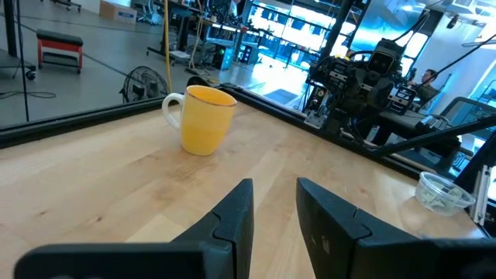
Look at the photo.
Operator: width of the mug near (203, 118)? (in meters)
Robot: 0.120 meters.
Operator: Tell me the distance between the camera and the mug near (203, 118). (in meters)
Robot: 0.395 meters.
